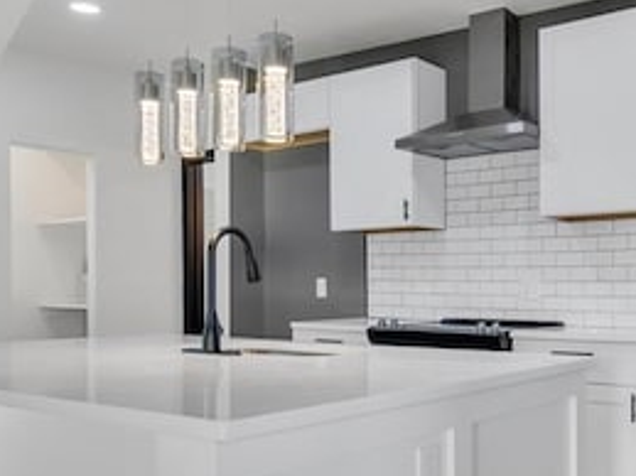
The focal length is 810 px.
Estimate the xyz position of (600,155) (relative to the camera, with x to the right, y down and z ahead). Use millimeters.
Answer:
(1267, -365, 3582)

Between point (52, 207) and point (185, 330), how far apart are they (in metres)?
1.33

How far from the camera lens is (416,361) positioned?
6.57 ft

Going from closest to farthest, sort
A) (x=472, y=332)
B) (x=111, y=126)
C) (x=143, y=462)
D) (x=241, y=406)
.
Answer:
(x=241, y=406), (x=143, y=462), (x=472, y=332), (x=111, y=126)

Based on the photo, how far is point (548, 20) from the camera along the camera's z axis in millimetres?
4140

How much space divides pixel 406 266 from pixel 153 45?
6.53ft

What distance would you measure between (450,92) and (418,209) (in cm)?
72

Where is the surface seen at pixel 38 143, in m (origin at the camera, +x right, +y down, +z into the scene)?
(-1.66, -0.55, 5.17)

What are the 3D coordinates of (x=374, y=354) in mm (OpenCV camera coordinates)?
(161, 329, 2253)

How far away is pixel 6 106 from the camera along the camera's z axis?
500 cm

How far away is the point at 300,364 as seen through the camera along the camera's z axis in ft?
6.61

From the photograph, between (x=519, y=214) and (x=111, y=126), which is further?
(x=111, y=126)

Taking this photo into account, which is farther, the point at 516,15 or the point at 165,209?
the point at 165,209

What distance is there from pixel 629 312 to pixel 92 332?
3.28 meters

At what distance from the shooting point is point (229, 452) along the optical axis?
1.16 meters

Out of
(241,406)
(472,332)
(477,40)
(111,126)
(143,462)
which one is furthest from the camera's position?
(111,126)

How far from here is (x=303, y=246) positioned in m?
5.25

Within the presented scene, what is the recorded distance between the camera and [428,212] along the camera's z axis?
4390 mm

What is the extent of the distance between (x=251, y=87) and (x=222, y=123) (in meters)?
0.47

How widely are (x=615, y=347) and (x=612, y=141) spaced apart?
941 millimetres

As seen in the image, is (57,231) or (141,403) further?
(57,231)

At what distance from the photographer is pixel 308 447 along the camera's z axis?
1287 mm

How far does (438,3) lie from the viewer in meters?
4.19
